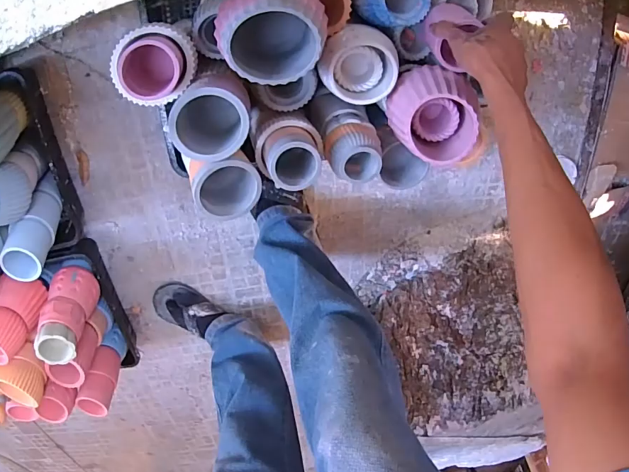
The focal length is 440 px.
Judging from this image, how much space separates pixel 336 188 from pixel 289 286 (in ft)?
0.848

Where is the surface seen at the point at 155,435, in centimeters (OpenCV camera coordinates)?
(-52.3, 63.1, 123.8)

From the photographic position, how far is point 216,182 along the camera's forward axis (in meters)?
0.568

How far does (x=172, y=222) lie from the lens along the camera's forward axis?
0.815 metres

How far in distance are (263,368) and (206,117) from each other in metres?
0.479

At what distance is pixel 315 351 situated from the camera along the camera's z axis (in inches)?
21.85

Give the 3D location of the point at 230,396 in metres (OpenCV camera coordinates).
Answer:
(-0.159, 0.297, 0.766)

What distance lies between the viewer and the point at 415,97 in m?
0.478

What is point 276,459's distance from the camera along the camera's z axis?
2.039 ft

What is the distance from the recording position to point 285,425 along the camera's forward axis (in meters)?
0.698

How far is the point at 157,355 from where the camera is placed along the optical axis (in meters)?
1.033

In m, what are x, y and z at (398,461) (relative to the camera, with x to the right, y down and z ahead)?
(0.085, 0.220, 0.385)

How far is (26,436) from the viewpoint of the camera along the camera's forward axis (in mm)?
1146

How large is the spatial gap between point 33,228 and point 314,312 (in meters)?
0.459

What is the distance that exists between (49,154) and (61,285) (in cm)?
23.7

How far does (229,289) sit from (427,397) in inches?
18.80

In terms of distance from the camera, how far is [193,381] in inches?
44.00
